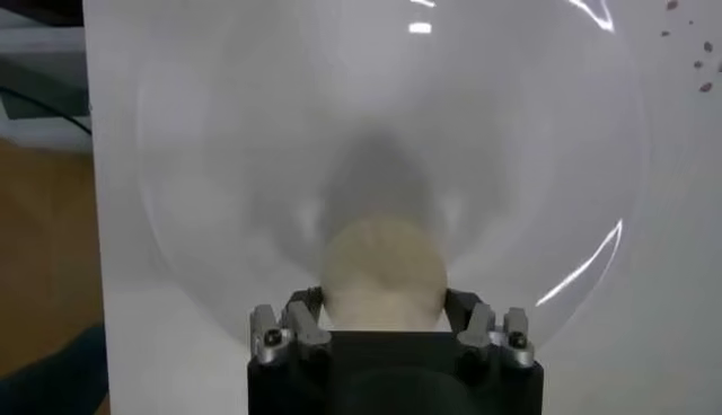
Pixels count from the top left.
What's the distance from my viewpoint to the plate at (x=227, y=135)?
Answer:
23.9 centimeters
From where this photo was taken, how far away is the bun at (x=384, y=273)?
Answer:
22.6 centimeters
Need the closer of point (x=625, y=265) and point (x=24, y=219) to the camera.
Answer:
Point (x=625, y=265)
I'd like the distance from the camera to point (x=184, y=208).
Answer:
23.6 centimeters
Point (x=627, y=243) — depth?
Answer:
27.1 centimeters
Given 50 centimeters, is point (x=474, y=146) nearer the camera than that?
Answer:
Yes
